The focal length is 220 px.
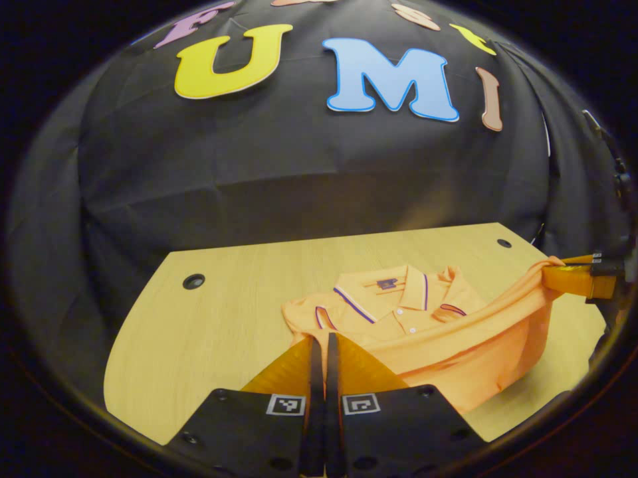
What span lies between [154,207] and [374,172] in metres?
0.622

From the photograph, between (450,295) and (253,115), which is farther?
(253,115)

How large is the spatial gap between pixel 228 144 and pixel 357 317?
0.502 m

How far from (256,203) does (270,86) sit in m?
0.341

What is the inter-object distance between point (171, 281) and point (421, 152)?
2.376 feet

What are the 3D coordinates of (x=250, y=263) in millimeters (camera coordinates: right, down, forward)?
(-155, 64, 462)

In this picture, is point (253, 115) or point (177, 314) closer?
point (177, 314)

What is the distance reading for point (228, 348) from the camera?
258 millimetres

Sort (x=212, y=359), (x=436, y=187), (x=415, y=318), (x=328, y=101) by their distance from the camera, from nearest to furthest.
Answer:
(x=212, y=359)
(x=415, y=318)
(x=328, y=101)
(x=436, y=187)

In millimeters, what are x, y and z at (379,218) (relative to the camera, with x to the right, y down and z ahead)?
(166, -64, 561)

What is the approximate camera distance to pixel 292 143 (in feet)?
1.452

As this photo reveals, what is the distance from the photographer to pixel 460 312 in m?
0.266

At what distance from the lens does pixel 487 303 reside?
0.296 m

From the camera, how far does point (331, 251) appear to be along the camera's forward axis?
494mm

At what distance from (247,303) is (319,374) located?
297 millimetres

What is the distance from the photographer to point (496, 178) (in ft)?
1.730

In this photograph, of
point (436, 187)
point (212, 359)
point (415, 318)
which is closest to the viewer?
point (212, 359)

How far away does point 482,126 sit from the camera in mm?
420

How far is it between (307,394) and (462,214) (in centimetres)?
72.7

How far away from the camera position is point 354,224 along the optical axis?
559 millimetres

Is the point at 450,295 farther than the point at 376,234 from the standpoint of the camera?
No

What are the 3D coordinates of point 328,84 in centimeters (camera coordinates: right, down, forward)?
(2.0, -41.7, 37.7)

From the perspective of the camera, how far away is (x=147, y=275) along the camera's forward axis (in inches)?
23.26
